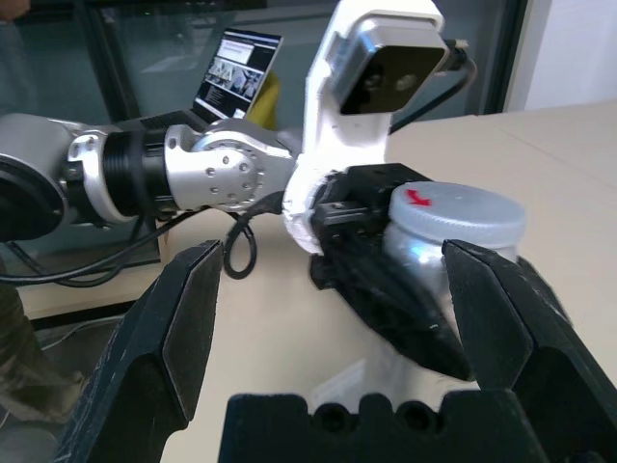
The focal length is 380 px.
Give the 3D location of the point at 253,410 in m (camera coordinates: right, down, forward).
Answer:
(-0.008, 0.029, 0.062)

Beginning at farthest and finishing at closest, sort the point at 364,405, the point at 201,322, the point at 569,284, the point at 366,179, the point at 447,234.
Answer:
1. the point at 569,284
2. the point at 366,179
3. the point at 447,234
4. the point at 201,322
5. the point at 364,405

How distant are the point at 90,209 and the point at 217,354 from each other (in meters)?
0.167

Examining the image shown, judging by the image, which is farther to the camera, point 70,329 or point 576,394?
point 70,329

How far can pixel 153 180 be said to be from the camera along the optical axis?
24.5 centimetres

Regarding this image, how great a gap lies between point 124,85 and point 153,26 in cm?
18.9

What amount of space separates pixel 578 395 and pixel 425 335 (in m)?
0.070

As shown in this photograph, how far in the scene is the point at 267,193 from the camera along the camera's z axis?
0.845 feet

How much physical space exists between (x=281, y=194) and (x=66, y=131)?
0.149 metres

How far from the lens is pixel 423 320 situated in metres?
0.139

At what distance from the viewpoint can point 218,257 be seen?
0.396 ft

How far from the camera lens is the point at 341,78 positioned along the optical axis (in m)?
0.178

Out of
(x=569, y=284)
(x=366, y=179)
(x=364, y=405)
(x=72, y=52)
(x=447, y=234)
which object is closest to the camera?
(x=364, y=405)

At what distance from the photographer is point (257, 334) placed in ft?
1.176

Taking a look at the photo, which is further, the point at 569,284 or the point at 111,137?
the point at 569,284

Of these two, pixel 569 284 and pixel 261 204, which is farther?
pixel 569 284

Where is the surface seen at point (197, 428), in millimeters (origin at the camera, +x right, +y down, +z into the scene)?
(-78, 148, 281)

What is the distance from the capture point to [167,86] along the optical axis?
1.142m

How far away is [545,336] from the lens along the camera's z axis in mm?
78

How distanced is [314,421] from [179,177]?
209 millimetres

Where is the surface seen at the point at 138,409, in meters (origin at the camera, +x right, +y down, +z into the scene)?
(-0.031, 0.034, 0.073)

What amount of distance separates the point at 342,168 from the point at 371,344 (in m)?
0.184

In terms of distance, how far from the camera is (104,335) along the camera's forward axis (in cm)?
113.6
